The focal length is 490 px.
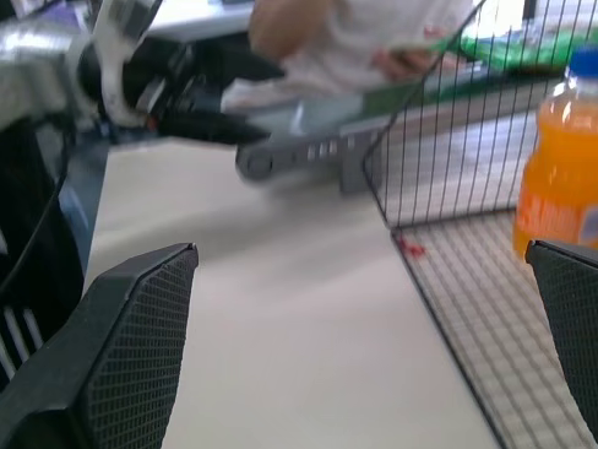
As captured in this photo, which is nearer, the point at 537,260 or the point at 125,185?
the point at 537,260

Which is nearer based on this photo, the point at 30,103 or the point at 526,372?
the point at 526,372

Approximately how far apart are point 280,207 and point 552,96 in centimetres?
24.9

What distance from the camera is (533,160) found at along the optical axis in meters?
0.328

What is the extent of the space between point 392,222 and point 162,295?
358 millimetres

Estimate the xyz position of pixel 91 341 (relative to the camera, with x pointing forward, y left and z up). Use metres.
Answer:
(0.064, 0.027, -0.015)

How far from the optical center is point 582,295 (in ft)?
0.260

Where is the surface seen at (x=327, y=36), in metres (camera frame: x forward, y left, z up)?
(0.893, -0.055, 0.348)

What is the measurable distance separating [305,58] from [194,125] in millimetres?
588

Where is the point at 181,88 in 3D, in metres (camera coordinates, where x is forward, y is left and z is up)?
(0.362, 0.086, 0.100)

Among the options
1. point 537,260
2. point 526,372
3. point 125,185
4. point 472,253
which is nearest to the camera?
point 537,260

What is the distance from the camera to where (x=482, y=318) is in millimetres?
319

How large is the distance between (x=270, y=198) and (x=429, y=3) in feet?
2.071

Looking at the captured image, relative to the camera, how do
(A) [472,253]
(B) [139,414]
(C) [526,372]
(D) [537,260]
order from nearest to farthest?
1. (B) [139,414]
2. (D) [537,260]
3. (C) [526,372]
4. (A) [472,253]

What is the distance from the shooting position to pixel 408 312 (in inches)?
12.98

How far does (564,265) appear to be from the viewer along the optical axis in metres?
0.085

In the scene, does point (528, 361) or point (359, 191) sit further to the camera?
point (359, 191)

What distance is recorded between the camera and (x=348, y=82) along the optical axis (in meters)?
0.926

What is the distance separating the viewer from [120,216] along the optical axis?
478mm

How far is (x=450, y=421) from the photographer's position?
0.257 meters

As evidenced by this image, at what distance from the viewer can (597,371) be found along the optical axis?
0.075m

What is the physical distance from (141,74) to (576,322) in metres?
0.336

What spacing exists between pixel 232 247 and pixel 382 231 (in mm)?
130
